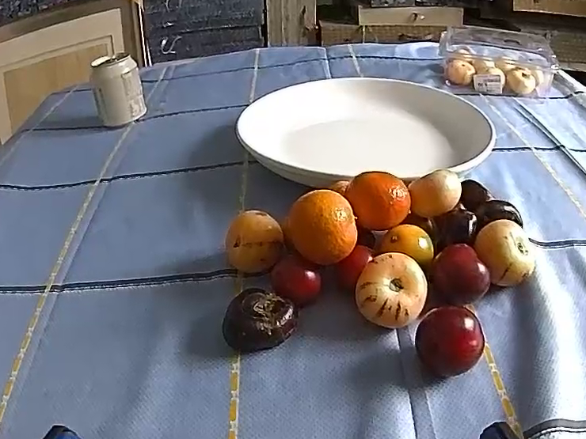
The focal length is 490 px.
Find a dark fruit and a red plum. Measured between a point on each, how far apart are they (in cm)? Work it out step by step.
Dark fruit: at (258, 318), depth ~ 29.4 cm
Red plum: at (448, 338), depth ~ 25.8 cm
Difference across the image ~ 10.7 cm
Depth difference = 29.4 - 25.8 = 3.6 cm
Distance = sqrt(difference across the image**2 + depth difference**2) = sqrt(10.7**2 + 3.6**2) = 11.3 cm
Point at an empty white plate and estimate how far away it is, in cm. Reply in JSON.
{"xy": [364, 138], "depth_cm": 48.9}
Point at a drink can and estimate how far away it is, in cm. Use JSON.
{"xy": [117, 88], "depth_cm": 55.3}
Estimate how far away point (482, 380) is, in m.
0.270
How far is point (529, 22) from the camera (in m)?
1.256
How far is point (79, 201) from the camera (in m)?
0.454
